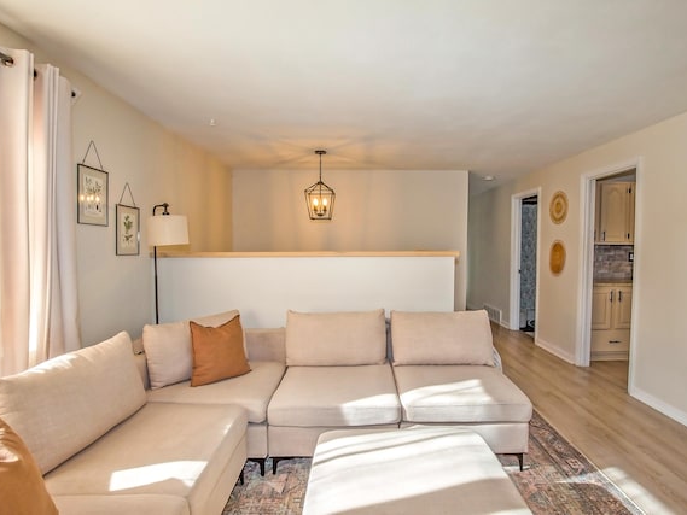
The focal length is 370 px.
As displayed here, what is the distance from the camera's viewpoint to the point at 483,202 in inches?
271

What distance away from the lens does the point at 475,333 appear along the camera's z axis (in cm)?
271

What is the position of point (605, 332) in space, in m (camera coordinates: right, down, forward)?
(3.07, 0.88, 4.23)

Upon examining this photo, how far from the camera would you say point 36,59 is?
2078 millimetres

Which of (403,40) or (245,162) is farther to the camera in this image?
(245,162)

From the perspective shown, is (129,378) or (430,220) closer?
(129,378)

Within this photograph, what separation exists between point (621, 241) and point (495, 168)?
5.61 feet

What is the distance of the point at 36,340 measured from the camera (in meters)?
1.94

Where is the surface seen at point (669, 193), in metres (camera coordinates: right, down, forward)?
(2.66, -0.52, 2.92)

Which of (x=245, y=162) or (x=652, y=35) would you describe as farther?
(x=245, y=162)

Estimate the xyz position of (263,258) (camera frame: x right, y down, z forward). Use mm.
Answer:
(-696, 11, 3281)

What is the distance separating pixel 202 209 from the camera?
13.7ft

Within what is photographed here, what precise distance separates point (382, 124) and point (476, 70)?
1.10m

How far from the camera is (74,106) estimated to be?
7.62 feet

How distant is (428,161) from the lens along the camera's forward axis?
447 centimetres

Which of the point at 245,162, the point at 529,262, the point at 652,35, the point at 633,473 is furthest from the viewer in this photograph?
the point at 529,262

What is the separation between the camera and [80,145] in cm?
237

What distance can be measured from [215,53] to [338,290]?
1992 millimetres

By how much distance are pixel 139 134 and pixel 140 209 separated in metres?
0.59

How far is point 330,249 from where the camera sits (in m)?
5.12

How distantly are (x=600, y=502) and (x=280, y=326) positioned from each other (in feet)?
8.06

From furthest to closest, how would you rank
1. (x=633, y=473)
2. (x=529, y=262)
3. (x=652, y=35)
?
(x=529, y=262)
(x=633, y=473)
(x=652, y=35)

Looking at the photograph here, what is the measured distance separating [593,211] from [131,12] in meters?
4.38
